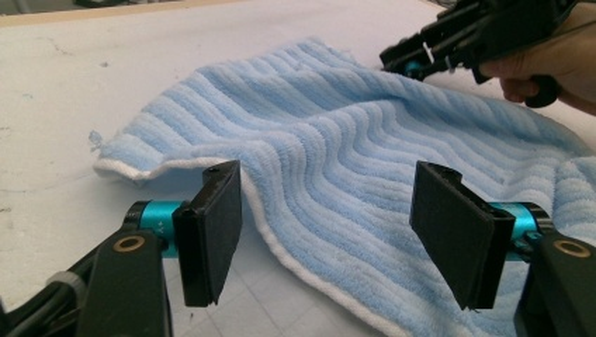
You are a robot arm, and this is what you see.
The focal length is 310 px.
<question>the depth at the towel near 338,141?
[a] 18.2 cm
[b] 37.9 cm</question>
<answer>[a] 18.2 cm</answer>
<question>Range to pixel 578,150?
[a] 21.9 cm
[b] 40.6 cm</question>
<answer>[a] 21.9 cm</answer>
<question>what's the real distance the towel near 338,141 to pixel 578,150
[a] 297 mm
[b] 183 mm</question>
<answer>[b] 183 mm</answer>
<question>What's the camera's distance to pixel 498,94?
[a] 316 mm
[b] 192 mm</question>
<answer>[a] 316 mm</answer>
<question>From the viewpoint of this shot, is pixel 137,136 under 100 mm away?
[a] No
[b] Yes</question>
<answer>[a] No</answer>
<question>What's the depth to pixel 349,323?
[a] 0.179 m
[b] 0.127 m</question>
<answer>[b] 0.127 m</answer>
